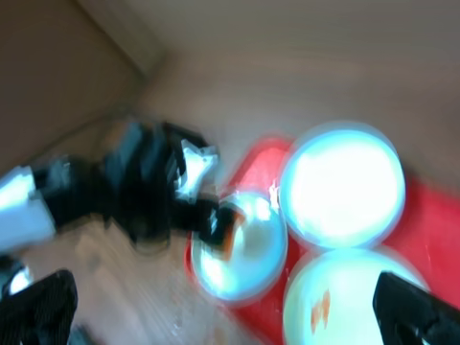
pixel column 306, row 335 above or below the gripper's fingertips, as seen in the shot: Below.
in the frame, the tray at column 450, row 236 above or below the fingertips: Above.
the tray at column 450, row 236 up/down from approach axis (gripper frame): Down by 16.3 centimeters.
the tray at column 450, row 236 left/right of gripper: Right.
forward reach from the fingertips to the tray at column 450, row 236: 24.7 centimeters.
